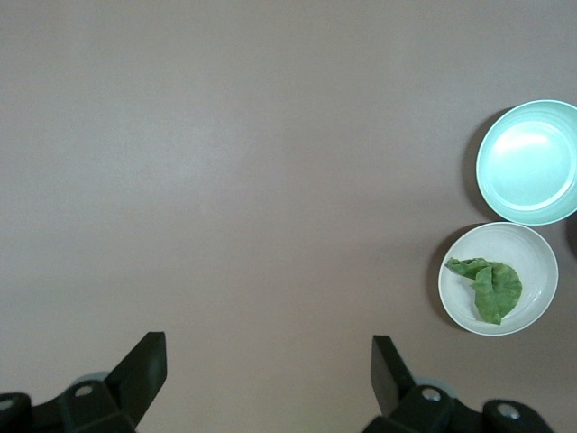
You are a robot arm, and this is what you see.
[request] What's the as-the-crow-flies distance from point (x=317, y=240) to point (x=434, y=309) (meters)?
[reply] 0.243 m
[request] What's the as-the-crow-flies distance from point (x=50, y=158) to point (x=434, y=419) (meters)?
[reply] 0.693 m
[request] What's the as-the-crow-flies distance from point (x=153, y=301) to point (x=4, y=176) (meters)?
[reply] 0.334 m
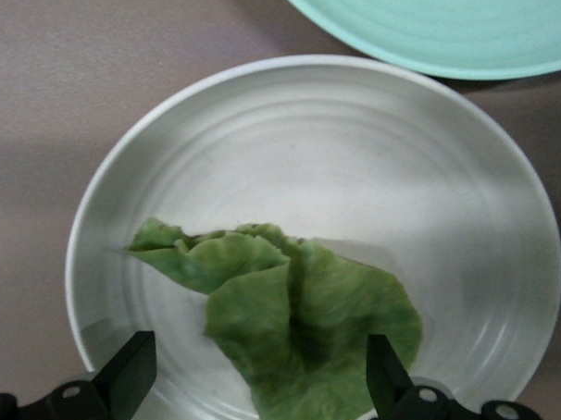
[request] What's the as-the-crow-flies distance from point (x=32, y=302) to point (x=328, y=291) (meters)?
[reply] 0.145 m
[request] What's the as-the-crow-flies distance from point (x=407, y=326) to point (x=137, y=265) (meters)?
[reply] 0.126 m
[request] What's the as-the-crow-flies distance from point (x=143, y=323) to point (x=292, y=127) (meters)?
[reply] 0.112 m
